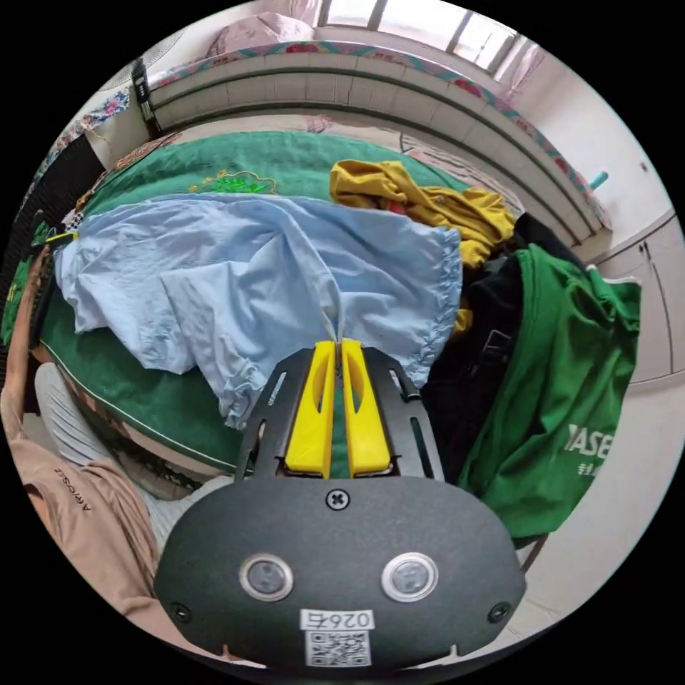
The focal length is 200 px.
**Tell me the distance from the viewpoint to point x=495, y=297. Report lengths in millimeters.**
Its depth is about 241 millimeters.

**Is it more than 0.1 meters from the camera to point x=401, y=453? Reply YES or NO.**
NO

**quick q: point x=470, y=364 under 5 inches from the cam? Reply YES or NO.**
NO

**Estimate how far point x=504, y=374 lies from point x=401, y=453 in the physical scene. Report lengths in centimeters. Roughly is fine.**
Straight line: 24 centimeters.

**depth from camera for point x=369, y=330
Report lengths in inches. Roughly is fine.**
Somewhere near 12 inches.

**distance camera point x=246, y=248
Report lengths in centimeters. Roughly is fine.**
32 centimeters from the camera.

